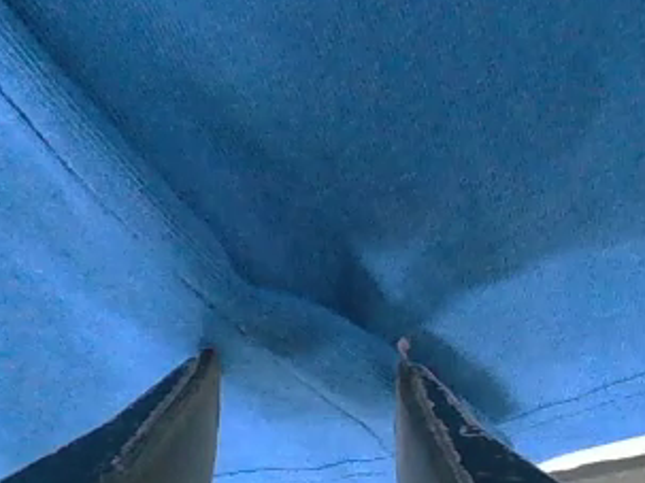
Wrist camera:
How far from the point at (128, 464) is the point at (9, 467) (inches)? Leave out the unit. 4.3
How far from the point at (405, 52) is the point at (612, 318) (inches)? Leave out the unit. 3.1
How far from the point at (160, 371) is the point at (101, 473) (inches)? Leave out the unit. 2.9
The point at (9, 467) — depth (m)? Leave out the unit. 0.186
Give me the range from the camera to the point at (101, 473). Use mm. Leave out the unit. 90
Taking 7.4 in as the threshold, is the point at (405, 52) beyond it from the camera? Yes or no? no
